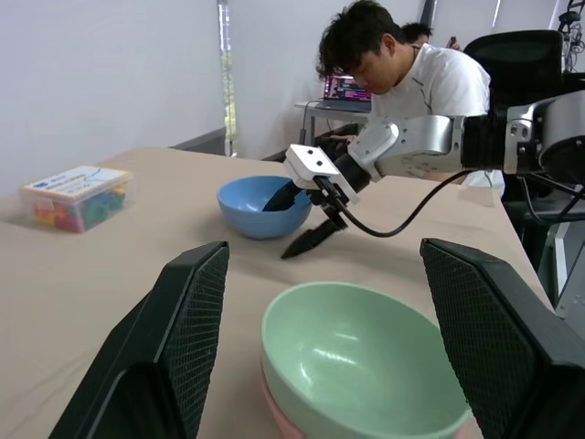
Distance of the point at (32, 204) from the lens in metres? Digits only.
0.495
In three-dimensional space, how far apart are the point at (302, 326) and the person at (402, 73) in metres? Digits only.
0.877
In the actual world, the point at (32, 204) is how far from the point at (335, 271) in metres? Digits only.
0.422
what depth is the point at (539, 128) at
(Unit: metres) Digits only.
0.319
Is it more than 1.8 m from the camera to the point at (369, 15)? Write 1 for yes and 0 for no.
0
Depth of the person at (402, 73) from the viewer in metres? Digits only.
0.961
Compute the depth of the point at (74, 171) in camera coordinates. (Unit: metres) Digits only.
0.549
